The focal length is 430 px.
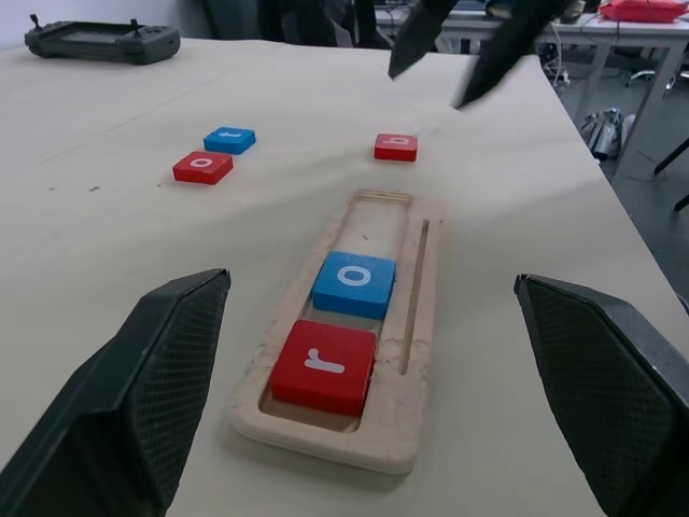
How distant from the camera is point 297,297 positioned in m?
0.187

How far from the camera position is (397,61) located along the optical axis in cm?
31.8

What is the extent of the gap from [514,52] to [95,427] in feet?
0.862

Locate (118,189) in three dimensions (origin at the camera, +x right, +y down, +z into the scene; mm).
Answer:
(-153, -49, 288)

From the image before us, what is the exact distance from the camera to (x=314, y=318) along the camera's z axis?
18.4 cm

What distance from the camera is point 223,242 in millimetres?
238

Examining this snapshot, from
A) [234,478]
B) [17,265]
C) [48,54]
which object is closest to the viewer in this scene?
[234,478]

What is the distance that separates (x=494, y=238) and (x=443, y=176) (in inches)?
3.26

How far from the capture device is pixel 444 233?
0.821 feet

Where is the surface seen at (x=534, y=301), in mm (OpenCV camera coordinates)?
(44, 9, 97)

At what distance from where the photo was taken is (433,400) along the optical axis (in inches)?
6.27

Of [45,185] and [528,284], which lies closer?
[528,284]

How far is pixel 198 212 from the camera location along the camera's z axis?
0.264m

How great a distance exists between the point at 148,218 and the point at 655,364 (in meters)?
0.260

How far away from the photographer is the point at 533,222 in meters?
0.261

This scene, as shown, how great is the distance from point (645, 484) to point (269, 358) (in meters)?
0.119

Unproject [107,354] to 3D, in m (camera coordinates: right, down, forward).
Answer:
(-0.035, 0.014, 0.063)

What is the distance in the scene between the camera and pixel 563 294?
0.275ft

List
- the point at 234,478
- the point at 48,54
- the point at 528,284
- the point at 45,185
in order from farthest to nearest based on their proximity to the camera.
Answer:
the point at 48,54 > the point at 45,185 > the point at 234,478 > the point at 528,284

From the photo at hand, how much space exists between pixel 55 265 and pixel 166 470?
197 mm

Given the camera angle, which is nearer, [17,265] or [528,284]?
[528,284]

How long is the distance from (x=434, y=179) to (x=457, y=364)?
0.170 meters

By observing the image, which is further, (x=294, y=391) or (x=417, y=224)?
(x=417, y=224)
